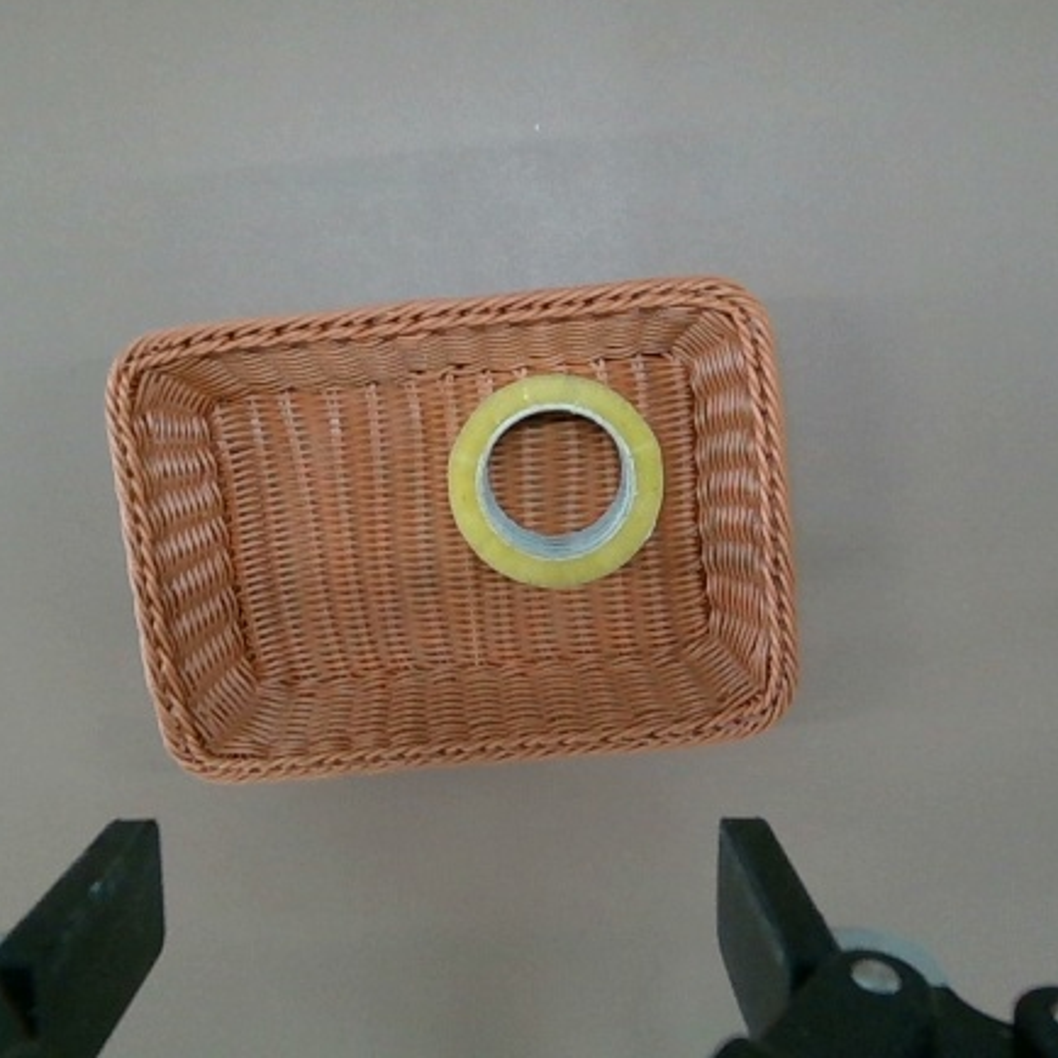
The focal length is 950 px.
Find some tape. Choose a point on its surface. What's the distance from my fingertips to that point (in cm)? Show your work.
Where the fingertips would meet: at (443, 840), depth: about 16.4 cm
Tape: at (539, 559), depth: about 49.3 cm
Forward = object depth - fingertip depth = 49.3 - 16.4 = 32.9 cm
Right of the fingertips: about 3.0 cm
Down from the fingertips: about -2.3 cm
Distance = sqrt(forward^2 + right^2 + down^2) = sqrt(32.9^2 + 3.0^2 + (-2.3)^2) = 33.1 cm
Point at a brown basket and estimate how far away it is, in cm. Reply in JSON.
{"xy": [330, 632], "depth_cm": 55.7}
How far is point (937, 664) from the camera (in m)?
0.559
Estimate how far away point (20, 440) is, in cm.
55.2
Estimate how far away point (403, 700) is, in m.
0.541
